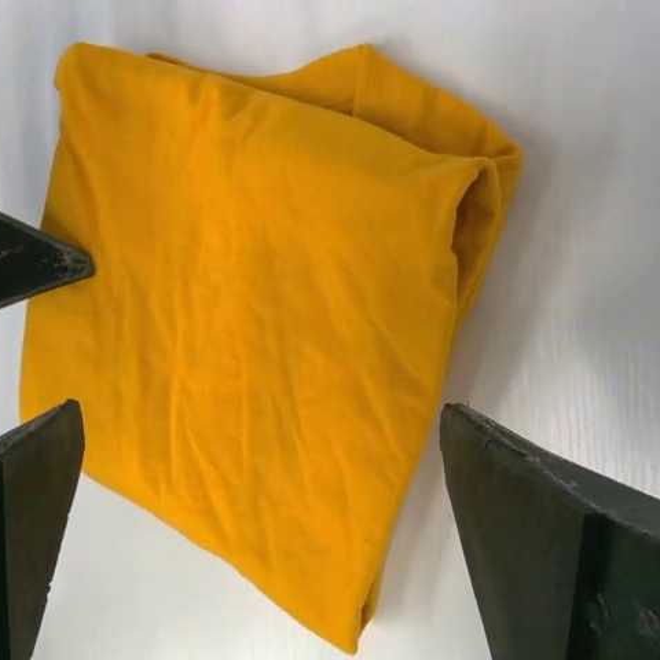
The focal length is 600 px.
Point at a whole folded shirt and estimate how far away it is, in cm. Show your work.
Pixel: (257, 316)
Edges: (158, 516), (308, 64)
Size in pixels = √((308 − 158)² + (516 − 64)²) = 476 px
Real size ≈ 21.5 cm
Distance from the camera = focal length × real size ÷ size in pixels = 600 × 21.5 ÷ 476 = 27.1 cm
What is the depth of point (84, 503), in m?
0.397
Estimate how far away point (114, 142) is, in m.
0.302
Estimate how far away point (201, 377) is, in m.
0.274
